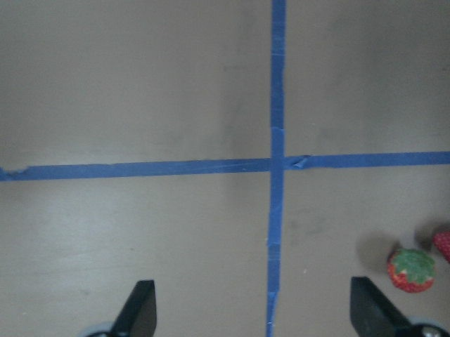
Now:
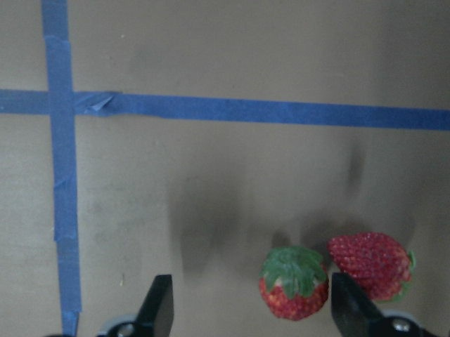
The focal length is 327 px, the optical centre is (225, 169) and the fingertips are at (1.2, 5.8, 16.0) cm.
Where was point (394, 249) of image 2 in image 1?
out of view
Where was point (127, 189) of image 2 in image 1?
[312, 212]
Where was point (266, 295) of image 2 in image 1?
[393, 274]
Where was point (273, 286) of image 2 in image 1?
[399, 272]
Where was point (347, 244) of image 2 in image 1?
[448, 237]
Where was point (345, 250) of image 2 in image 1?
[447, 241]
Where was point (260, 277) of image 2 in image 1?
[391, 263]
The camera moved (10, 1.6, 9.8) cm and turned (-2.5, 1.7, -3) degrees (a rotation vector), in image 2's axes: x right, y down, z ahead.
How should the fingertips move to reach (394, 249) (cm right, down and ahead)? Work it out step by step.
In image 1: out of view, so can't triangulate
Depth by eye: about 14.6 cm
Right of the camera = (x - centre x) * depth / focal length = (394 - 225) * 14.6 / 327 = 7.5 cm
Down from the camera = (y - centre y) * depth / focal length = (249 - 169) * 14.6 / 327 = 3.6 cm
Offset = (right, down, depth) - fingertips = (7.5, 3.6, 14.6) - (1.2, 5.8, 16.0) = (6.3, -2.2, -1.4) cm
If I closed now, would that point be between the fingertips? no
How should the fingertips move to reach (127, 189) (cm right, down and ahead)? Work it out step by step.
In image 1: (312, 212)
Lens distortion: small
Without the rotation = (312, 212) rotated by (2.5, -1.7, 3) degrees = (299, 201)
Parallax in x = 299 - 127 = 172 px
Pixels from centre = 299 - 225 = 74 px
Depth = (focal length * move right - pixels from centre * move ahead) / parallax = (327 * 10 - 74 * 9.8) / 172 = (3270 - 725.2) / 172 = 2544.8 / 172 = 14.8 cm
Right of the camera = (x - centre x) * depth / focal length = (127 - 225) * 14.8 / 327 = -4.4 cm
Down from the camera = (y - centre y) * depth / focal length = (189 - 169) * 14.8 / 327 = 0.9 cm
Offset = (right, down, depth) - fingertips = (-4.4, 0.9, 14.8) - (1.2, 5.8, 16.0) = (-5.6, -4.9, -1.2) cm
If I closed now, would that point be between the fingertips? no
